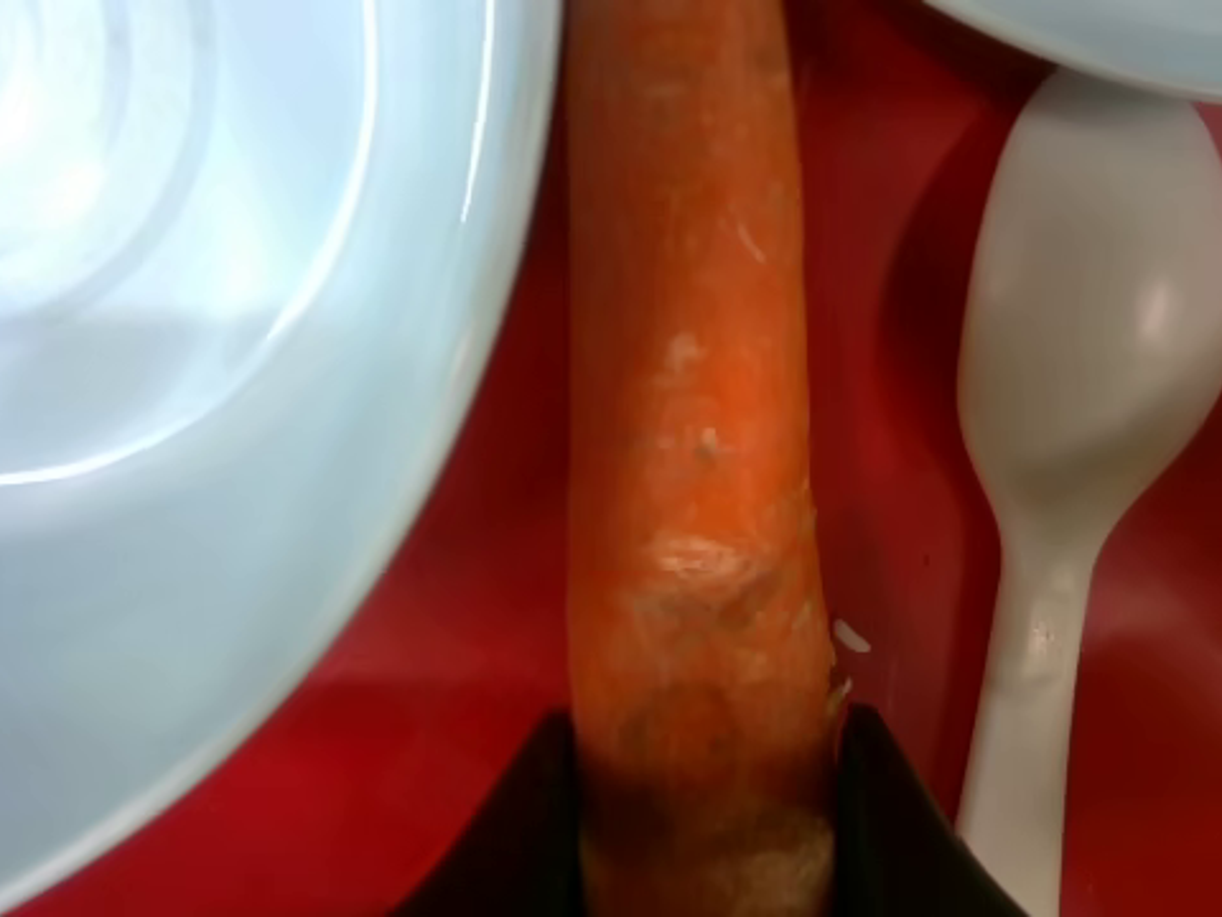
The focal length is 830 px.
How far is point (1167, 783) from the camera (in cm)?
12.4
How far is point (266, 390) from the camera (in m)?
0.08
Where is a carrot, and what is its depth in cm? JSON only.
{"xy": [683, 383], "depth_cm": 7.0}
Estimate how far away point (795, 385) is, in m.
0.07
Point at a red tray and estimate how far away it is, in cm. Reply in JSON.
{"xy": [902, 383], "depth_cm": 9.6}
